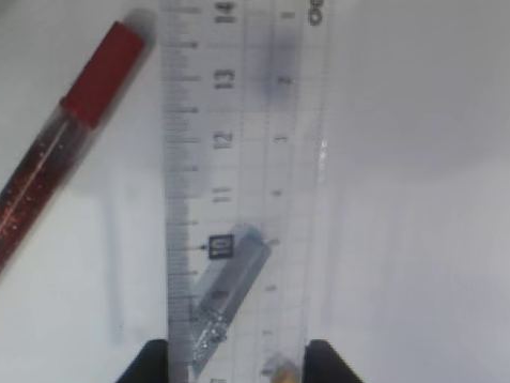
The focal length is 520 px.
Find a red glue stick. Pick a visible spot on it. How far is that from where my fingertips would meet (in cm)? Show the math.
Where the fingertips would meet: at (236, 377), depth ~ 12.0 cm
Red glue stick: at (25, 193), depth ~ 17.5 cm
Ahead = object depth - fingertip depth = 17.5 - 12.0 = 5.5 cm
Right of the fingertips ~ -6.9 cm
Down from the fingertips ~ -4.7 cm
Total distance = sqrt(ahead**2 + right**2 + down**2) = sqrt(5.5**2 + (-6.9)**2 + (-4.7)**2) = 10.0 cm
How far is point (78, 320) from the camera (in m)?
0.200
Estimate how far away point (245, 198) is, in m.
0.111
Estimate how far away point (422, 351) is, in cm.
22.0
